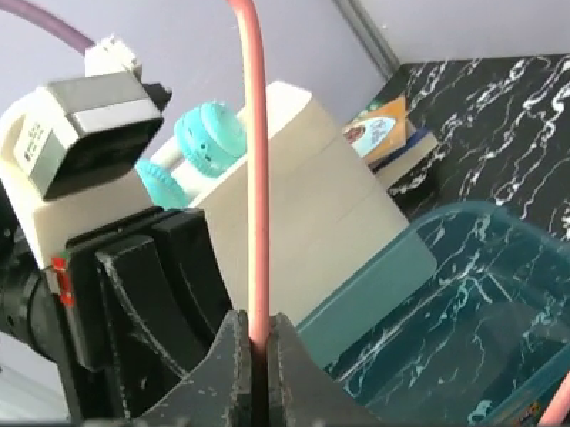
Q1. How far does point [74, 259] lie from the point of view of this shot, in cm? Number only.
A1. 19.3

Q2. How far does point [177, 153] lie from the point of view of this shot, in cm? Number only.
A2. 74.9

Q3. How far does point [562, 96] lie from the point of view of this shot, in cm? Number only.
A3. 76.1

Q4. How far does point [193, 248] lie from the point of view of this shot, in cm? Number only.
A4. 22.7

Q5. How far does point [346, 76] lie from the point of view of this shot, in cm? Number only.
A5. 105.8

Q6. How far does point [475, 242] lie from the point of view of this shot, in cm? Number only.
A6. 62.8

